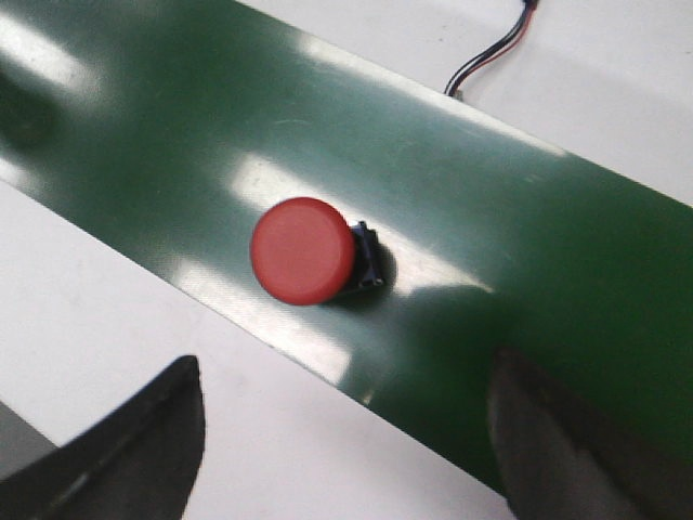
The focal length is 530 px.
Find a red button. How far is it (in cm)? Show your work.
Pixel: (301, 246)
Opposite edges: (302, 197), (302, 304)
Apparent size = 304 - 197 = 107 px
True size ~ 3.6 cm
Distance from the camera = focal length * true size / apparent size = 530 * 3.6 / 107 = 17.8 cm
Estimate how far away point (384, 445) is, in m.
0.312
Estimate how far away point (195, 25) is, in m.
0.285
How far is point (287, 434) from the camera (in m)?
0.323
